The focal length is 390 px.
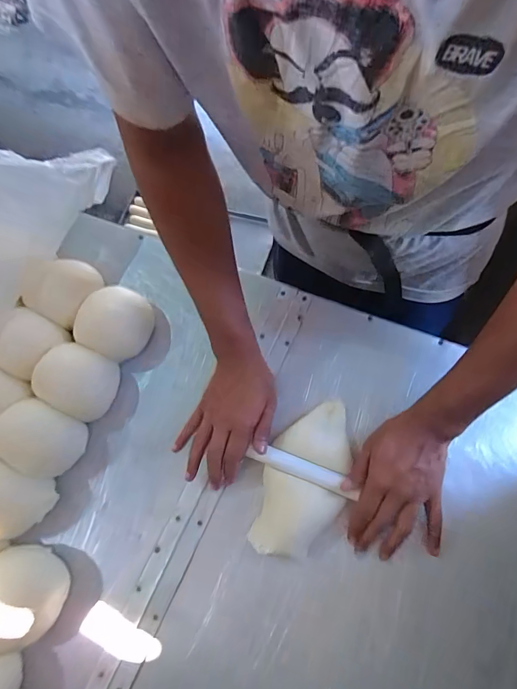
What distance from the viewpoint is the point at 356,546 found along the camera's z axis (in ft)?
1.410

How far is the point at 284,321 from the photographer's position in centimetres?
55.8

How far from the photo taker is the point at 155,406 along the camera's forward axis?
1.821ft

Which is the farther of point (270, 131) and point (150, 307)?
point (150, 307)

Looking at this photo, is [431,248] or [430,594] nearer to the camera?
[430,594]

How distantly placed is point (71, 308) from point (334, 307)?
377 mm

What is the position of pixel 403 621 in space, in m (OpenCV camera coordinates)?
(0.162, 0.310, 0.399)

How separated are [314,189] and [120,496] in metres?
0.444

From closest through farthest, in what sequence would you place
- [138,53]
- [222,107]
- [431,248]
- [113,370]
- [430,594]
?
[138,53]
[222,107]
[430,594]
[431,248]
[113,370]

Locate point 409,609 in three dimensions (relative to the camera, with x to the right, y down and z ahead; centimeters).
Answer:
(17.0, 29.8, 40.2)

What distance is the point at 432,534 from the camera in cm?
41.0

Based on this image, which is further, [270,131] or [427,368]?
[427,368]

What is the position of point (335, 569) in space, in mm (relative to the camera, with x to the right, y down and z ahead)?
(90, 262, 427)

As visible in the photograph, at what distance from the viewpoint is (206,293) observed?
1.515ft

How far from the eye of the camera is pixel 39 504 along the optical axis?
1.647ft

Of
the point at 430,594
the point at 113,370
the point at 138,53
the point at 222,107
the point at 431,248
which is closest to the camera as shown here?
the point at 138,53

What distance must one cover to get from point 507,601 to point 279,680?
0.863 feet

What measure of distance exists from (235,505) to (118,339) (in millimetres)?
289

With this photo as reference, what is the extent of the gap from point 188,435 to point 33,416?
0.214 metres

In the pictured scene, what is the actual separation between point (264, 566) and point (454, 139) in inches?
18.14

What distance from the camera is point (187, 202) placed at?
43.6cm

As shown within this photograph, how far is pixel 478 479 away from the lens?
0.441 metres

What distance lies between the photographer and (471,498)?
435 mm
